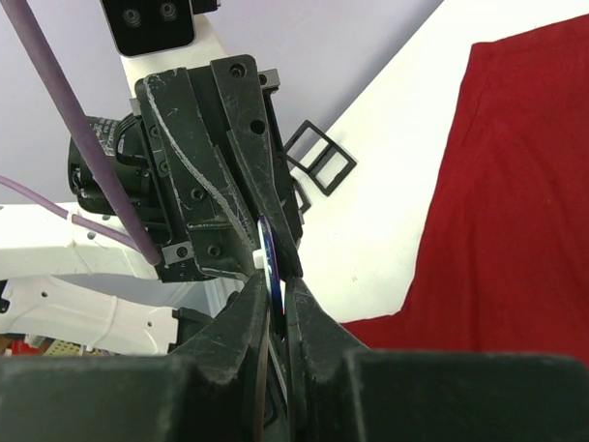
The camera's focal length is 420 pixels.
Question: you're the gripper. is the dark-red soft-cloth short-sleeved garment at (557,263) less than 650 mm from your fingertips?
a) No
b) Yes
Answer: b

